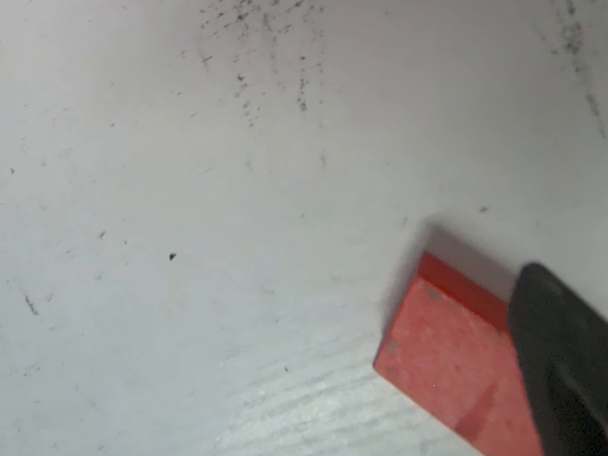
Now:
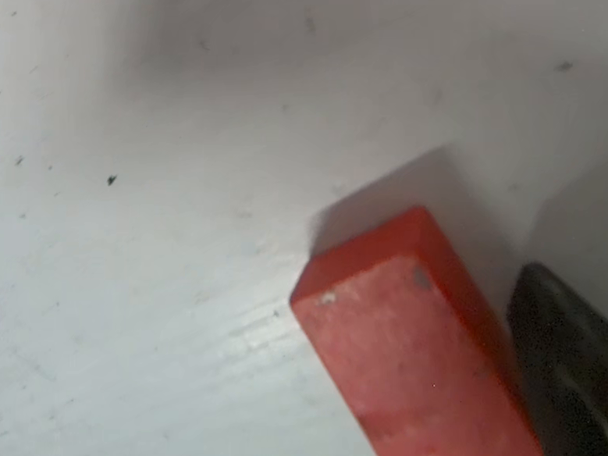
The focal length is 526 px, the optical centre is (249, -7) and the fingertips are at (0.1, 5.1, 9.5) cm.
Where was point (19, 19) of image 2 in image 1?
[115, 129]
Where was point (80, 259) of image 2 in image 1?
[140, 316]
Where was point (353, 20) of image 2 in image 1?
[351, 162]
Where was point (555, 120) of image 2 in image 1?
[478, 244]
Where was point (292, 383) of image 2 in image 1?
[293, 426]
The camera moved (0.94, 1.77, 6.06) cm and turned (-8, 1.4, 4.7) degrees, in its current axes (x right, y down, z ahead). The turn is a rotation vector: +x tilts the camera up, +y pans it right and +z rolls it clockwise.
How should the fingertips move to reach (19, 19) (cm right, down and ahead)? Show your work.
In image 1: (115, 129)
Lens distortion: small
Corrected for the turn = (115, 129) rotated by (8, -1.4, -4.7) degrees = (113, 64)
Disparity in x = 113 - 19 = 94 px
Pixels from centre = 113 - 249 = -136 px
Depth = (focal length * move right - pixels from centre * move ahead) / disparity = (526 * 0.94 - (-136) * 6.06) / 94 = (494.44 - (-824.16)) / 94 = 1318.6 / 94 = 14.0 cm
Right of the camera = (x - centre x) * depth / focal length = (19 - 249) * 14.0 / 526 = -6.1 cm
Down from the camera = (y - centre y) * depth / focal length = (19 - (-7)) * 14.0 / 526 = 0.7 cm
Offset = (right, down, depth) - fingertips = (-6.1, 0.7, 14.0) - (0.1, 5.1, 9.5) = (-6.2, -4.4, 4.5) cm
Between the fingers? no
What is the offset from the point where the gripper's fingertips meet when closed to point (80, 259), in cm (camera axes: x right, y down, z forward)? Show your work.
In image 1: (140, 316)
Lens distortion: small
Corrected for the turn = (140, 316) rotated by (8, -1.4, -4.7) degrees = (157, 231)
Disparity in x = 157 - 80 = 77 px
Pixels from centre = 157 - 249 = -92 px
Depth = (focal length * move right - pixels from centre * move ahead) / disparity = (526 * 0.94 - (-92) * 6.06) / 77 = (494.44 - (-557.52)) / 77 = 1051.96 / 77 = 13.7 cm
Right of the camera: about -4.4 cm
Down from the camera: about 6.4 cm
Offset = (right, down, depth) - fingertips = (-4.4, 6.4, 13.7) - (0.1, 5.1, 9.5) = (-4.5, 1.3, 4.2) cm
Between the fingers? no
